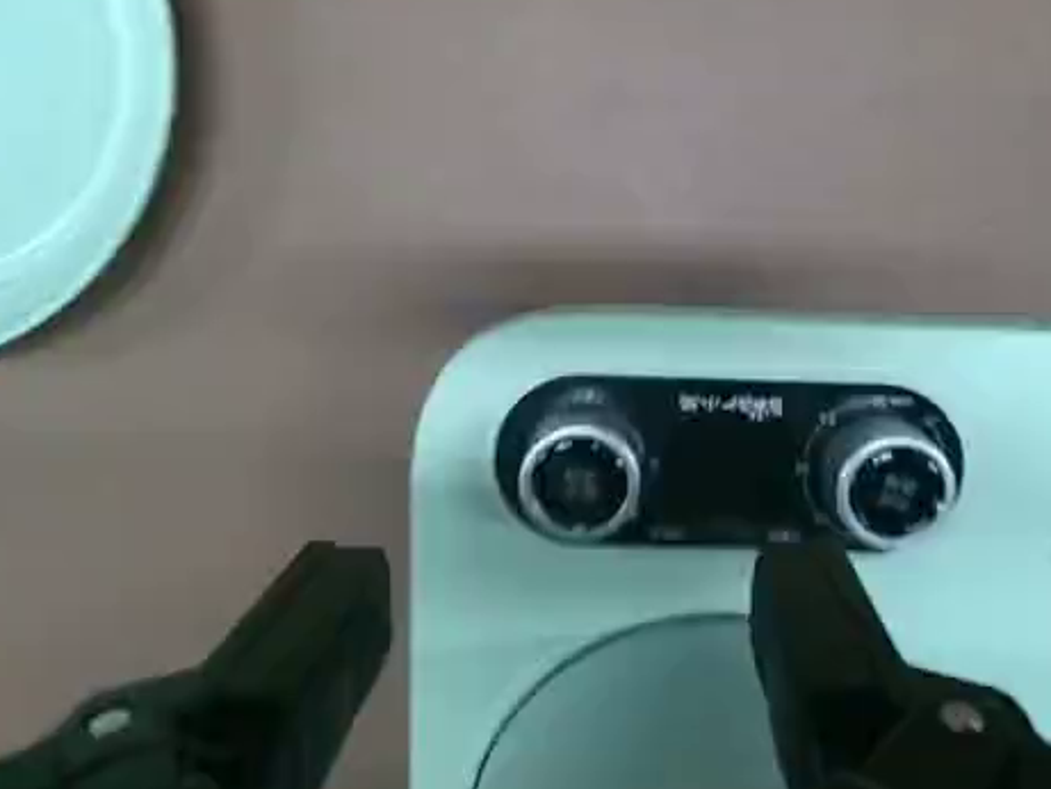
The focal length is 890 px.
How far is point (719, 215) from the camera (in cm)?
30.1
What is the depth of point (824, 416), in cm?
25.2
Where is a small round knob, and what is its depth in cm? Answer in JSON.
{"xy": [887, 480], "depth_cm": 23.4}
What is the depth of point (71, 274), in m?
0.28
